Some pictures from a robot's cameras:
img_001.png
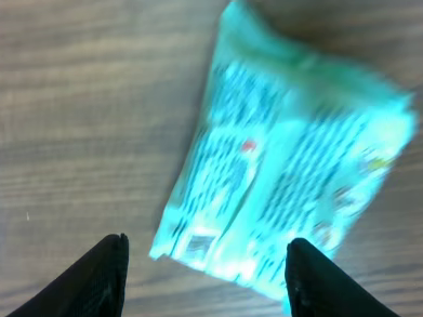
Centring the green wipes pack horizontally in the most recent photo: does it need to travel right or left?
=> Left.
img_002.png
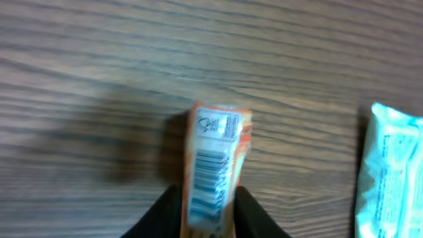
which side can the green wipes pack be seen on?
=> Right.
